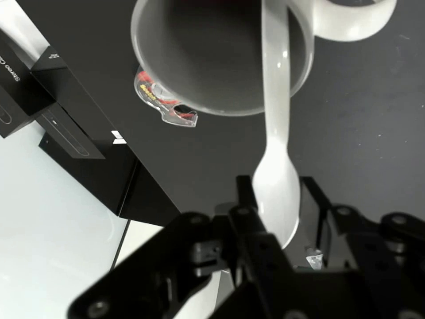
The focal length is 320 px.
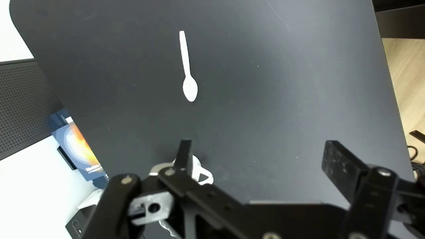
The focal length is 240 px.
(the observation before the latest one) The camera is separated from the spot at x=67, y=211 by 956 mm.
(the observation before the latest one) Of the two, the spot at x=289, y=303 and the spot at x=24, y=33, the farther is the spot at x=24, y=33.
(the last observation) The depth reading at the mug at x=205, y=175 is 562 mm.
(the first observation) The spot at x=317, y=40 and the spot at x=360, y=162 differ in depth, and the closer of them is the spot at x=317, y=40.
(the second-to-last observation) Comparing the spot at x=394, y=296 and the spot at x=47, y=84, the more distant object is the spot at x=47, y=84.
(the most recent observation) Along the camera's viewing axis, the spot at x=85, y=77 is 573 mm out.
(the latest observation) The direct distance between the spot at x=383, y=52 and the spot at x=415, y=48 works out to 968 mm.
